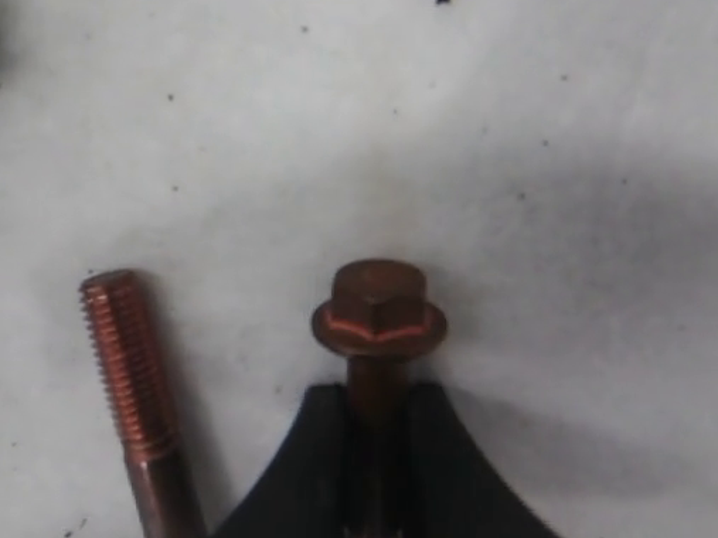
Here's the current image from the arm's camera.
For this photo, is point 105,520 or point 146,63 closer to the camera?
Point 146,63
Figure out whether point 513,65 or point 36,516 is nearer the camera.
Point 513,65
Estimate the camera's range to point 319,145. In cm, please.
10.5 cm
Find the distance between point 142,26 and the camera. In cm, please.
10.0 cm
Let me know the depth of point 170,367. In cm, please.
11.8 cm
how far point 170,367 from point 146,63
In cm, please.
4.9 cm
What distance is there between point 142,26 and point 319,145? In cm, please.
3.1 cm
